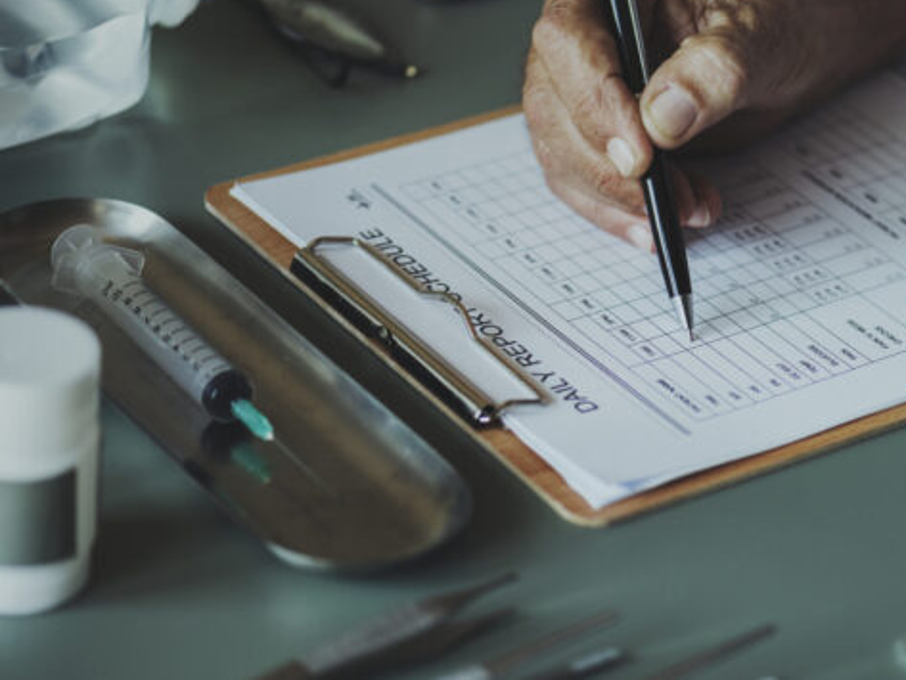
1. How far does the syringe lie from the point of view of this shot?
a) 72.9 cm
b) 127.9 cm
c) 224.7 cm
a
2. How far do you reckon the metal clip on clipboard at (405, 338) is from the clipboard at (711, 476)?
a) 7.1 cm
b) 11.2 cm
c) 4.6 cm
b
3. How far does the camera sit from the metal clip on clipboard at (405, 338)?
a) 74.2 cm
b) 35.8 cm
a
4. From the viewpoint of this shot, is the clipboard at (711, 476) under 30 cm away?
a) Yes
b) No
b
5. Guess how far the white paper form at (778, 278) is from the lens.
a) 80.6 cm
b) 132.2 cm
a
